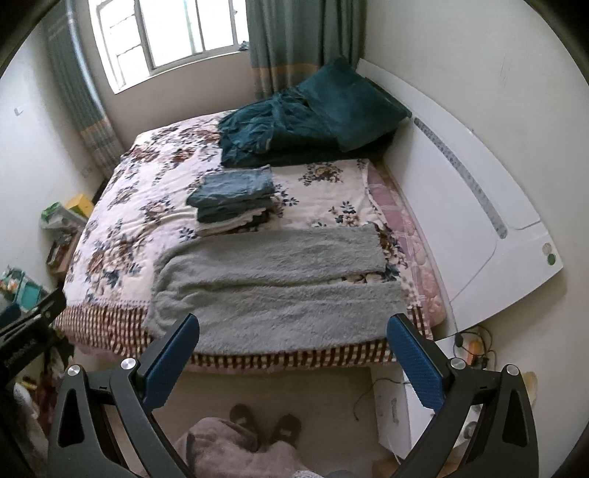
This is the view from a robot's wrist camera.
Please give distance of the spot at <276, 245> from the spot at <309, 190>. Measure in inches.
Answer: 13.6 inches
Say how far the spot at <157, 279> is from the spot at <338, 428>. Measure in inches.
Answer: 48.5 inches
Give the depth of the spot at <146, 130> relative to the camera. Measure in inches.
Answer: 70.5 inches
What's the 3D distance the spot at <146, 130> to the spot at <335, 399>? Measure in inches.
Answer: 114.9 inches
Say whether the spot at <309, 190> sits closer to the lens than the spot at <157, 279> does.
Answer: No
